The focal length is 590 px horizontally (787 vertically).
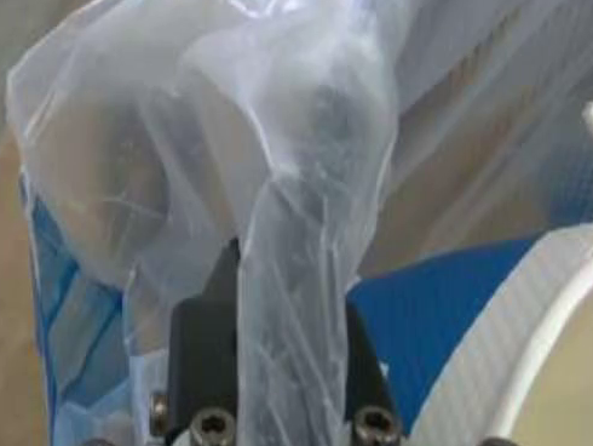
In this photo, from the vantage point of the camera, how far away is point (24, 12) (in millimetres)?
807

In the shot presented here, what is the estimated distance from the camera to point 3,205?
1.962 feet

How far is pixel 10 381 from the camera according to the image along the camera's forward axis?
1.609 ft

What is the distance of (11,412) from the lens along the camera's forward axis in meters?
0.48
